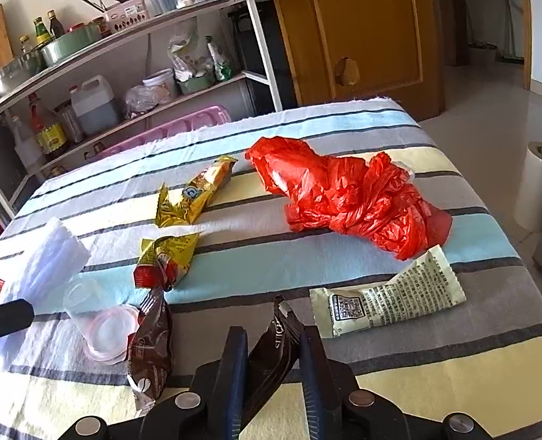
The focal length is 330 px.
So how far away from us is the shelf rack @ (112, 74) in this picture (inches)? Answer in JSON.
{"estimate_in": 45.6}
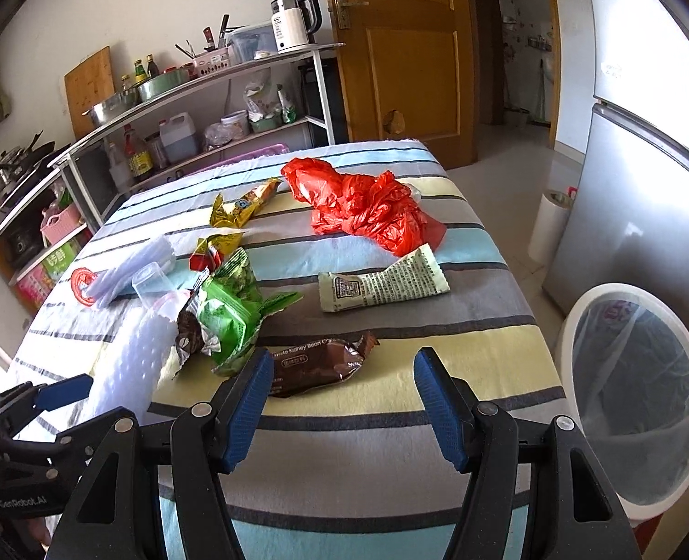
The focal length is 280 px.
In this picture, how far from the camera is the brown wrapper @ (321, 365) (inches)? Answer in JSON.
{"estimate_in": 5.4}
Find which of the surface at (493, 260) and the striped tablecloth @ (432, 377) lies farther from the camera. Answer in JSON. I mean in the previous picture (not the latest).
{"estimate": "surface at (493, 260)"}
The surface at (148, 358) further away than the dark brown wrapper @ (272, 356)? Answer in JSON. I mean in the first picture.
{"estimate": true}
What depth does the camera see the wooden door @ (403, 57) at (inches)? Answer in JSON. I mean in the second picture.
{"estimate_in": 37.6}
